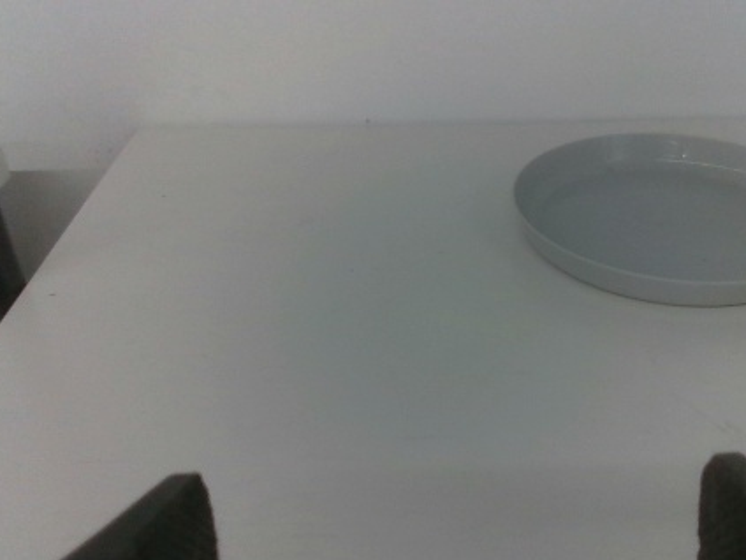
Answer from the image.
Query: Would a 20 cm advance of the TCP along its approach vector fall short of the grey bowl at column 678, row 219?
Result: yes
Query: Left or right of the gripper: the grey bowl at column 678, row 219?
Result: right
